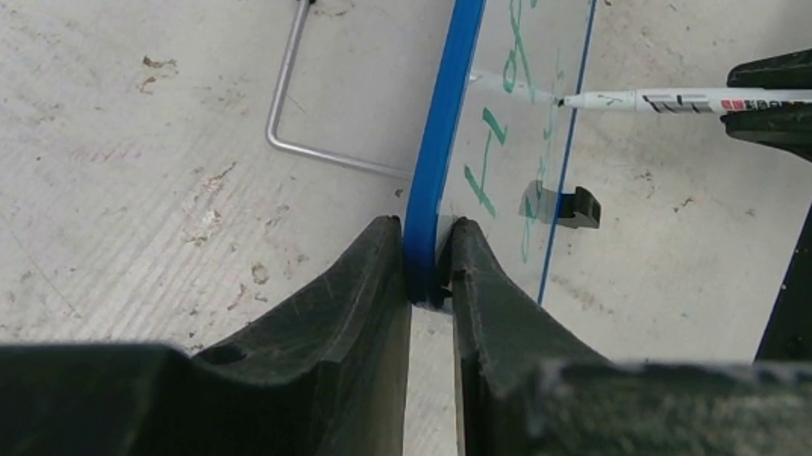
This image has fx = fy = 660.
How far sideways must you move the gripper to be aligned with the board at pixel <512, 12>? 1.9 cm right
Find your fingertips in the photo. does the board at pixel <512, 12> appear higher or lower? higher
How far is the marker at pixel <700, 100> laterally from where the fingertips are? 10.2 cm right
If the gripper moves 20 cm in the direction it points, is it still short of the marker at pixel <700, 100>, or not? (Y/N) N
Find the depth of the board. 15.4 cm
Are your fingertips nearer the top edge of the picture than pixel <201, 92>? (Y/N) N
